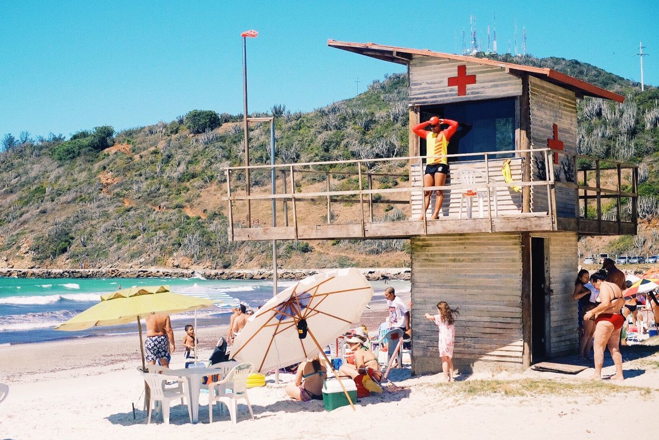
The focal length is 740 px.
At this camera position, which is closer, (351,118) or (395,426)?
(395,426)

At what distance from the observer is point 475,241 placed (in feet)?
41.1

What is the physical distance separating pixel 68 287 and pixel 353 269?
175ft

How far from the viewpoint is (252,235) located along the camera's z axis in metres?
13.1

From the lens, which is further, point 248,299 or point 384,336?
point 248,299

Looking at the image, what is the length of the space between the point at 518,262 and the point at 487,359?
169 centimetres

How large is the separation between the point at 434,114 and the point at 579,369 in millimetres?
4966

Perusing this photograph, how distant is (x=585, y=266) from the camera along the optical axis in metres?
42.5

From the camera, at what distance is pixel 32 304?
4548 centimetres

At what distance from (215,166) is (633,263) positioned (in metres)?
45.6

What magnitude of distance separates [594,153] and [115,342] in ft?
127

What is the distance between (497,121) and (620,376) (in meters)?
4.58

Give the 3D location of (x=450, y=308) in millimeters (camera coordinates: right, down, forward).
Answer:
(2005, 1473, 12353)

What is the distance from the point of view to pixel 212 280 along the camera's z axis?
61705 mm

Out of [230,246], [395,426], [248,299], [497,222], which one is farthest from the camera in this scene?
[230,246]

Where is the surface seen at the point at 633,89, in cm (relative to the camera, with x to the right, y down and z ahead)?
(2847, -1221, 6973)

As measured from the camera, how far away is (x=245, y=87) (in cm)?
1489

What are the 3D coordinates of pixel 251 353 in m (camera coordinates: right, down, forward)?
(-1.11, 1.92, 10.67)

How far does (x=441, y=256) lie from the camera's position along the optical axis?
42.0 ft

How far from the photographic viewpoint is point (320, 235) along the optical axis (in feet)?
41.1

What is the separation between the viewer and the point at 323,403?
10982 millimetres

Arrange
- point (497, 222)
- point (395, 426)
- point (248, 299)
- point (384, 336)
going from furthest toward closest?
point (248, 299), point (384, 336), point (497, 222), point (395, 426)

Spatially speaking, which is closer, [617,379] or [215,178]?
[617,379]
